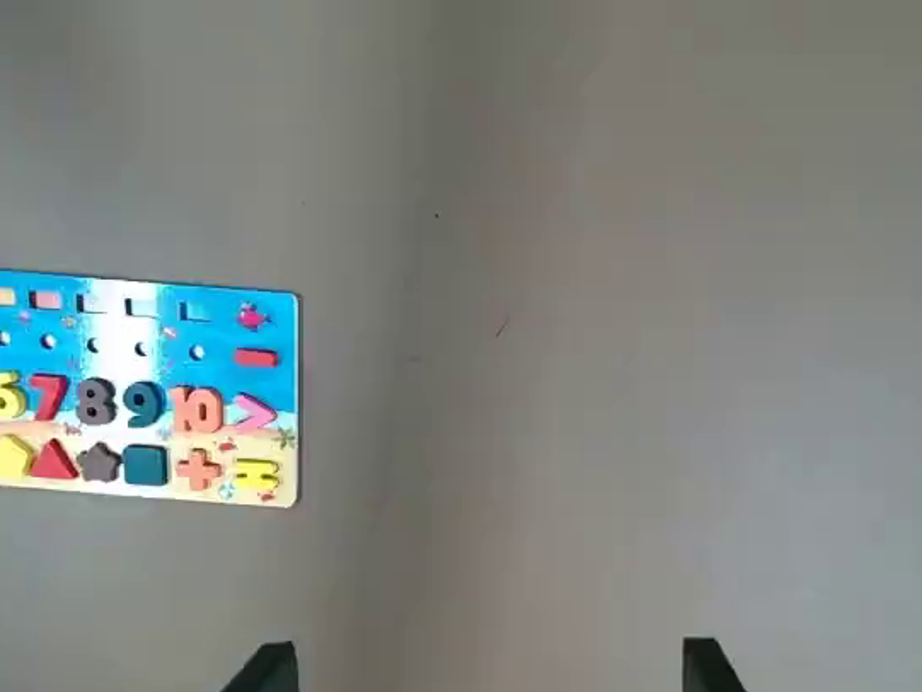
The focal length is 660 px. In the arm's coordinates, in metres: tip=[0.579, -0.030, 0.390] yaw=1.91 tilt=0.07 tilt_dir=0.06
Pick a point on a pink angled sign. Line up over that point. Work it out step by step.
Pink angled sign: pixel (266, 415)
Where the gripper would land: (532, 393)
Gap right in the picture ≈ -0.218 m
Gap up in the picture ≈ -0.017 m
Picture right, in the arm's axes = (cos(yaw), sin(yaw)) = (cos(1.91), sin(1.91)) = (-0.333, 0.943)
Picture up, in the arm's axes = (-sin(yaw), cos(yaw)) = (-0.943, -0.333)
Move = gap right * picture right + gap up * picture up = -0.218 * (-0.333, 0.943) + (-0.017) * (-0.943, -0.333) = (0.089, -0.200) m
Target = tip + move = (0.579, -0.030) + (0.089, -0.200) = (0.668, -0.230) m
Length of the move = sqrt(0.089^2 + (-0.200)^2) = 0.219 m
Already lined up (within 0.02 m)? 0.219 >= 0.02, so no
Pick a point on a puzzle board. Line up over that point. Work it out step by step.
Puzzle board: pixel (288, 341)
Where the gripper would land: (532, 393)
Gap right in the picture ≈ -0.196 m
Gap up in the picture ≈ 0.043 m
Picture right, in the arm's axes = (cos(yaw), sin(yaw)) = (cos(1.91), sin(1.91)) = (-0.333, 0.943)
Picture up, in the arm's axes = (-sin(yaw), cos(yaw)) = (-0.943, -0.333)
Move = gap right * picture right + gap up * picture up = -0.196 * (-0.333, 0.943) + 0.043 * (-0.943, -0.333) = (0.025, -0.199) m
Target = tip + move = (0.579, -0.030) + (0.025, -0.199) = (0.604, -0.229) m
Length of the move = sqrt(0.025^2 + (-0.199)^2) = 0.201 m
Already lined up (within 0.02 m)? 0.201 >= 0.02, so no
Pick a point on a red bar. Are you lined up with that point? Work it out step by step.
Red bar: pixel (256, 360)
Where the gripper would land: (532, 393)
Gap right in the picture ≈ -0.223 m
Gap up in the picture ≈ 0.028 m
Picture right, in the arm's axes = (cos(yaw), sin(yaw)) = (cos(1.91), sin(1.91)) = (-0.333, 0.943)
Picture up, in the arm's axes = (-sin(yaw), cos(yaw)) = (-0.943, -0.333)
Move = gap right * picture right + gap up * picture up = -0.223 * (-0.333, 0.943) + 0.028 * (-0.943, -0.333) = (0.048, -0.220) m
Target = tip + move = (0.579, -0.030) + (0.048, -0.220) = (0.627, -0.250) m
Length of the move = sqrt(0.048^2 + (-0.220)^2) = 0.225 m
Lined up (within 0.02 m)? 0.225 >= 0.02, so no
